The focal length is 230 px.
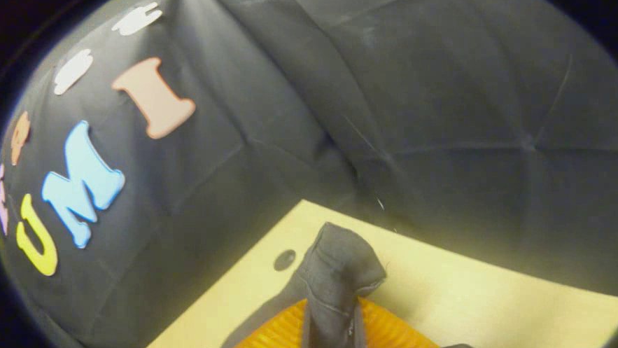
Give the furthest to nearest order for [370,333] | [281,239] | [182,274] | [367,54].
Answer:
[182,274] → [281,239] → [367,54] → [370,333]

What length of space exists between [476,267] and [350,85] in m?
0.45

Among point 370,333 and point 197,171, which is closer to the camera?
point 370,333

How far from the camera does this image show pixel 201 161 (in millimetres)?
594

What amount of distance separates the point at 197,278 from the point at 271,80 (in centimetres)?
70.9

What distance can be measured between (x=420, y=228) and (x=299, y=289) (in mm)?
577

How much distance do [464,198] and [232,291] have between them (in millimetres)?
574

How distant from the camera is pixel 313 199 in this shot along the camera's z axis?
74.6cm

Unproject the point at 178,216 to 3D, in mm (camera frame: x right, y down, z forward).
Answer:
(-378, 121, 559)

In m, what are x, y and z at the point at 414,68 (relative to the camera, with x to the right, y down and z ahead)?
(0.179, -0.223, 0.332)

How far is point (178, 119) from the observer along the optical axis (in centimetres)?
55.2

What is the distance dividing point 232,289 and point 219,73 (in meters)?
0.65

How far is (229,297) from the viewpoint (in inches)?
14.81

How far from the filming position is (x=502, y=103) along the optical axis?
25.3 centimetres

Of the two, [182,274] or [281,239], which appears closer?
[281,239]

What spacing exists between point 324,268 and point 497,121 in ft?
1.28

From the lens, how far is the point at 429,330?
0.14m

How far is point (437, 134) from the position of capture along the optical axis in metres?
0.40

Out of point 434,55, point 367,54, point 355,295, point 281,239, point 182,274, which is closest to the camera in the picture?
point 355,295

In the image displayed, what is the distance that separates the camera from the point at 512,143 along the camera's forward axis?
0.916ft

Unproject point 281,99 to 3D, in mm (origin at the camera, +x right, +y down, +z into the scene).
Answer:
(-85, -251, 626)

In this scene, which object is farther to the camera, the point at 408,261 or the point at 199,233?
the point at 199,233

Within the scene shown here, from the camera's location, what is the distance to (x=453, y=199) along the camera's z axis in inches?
18.16
